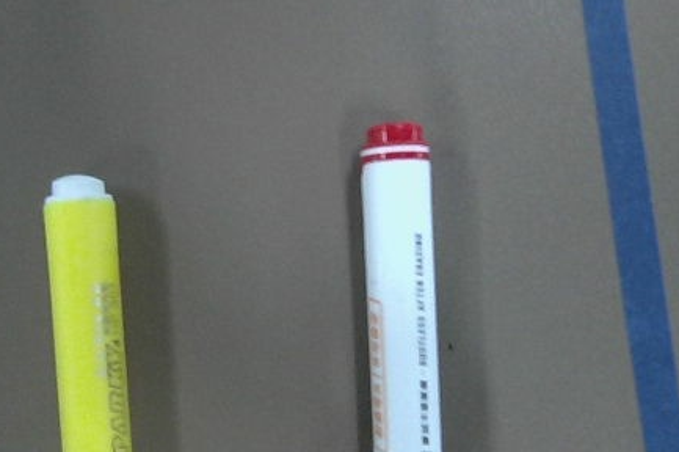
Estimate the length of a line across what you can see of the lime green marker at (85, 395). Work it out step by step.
True span ≈ 1.5 cm
Edge pixels: (58, 398), (127, 393)
Span in pixels = √((127 − 58)² + (398 − 393)²) = 69 px
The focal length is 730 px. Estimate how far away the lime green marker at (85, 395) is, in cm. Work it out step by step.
Depth = focal length × true span / span in pixels = 730 × 1.5 / 69 = 15.9 cm
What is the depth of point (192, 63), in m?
0.18
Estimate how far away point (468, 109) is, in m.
0.17
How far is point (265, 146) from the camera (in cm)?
17.5
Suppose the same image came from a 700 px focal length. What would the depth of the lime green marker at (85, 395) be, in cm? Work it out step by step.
Depth = focal length × true span / span in pixels = 700 × 1.5 / 69 = 15.2 cm
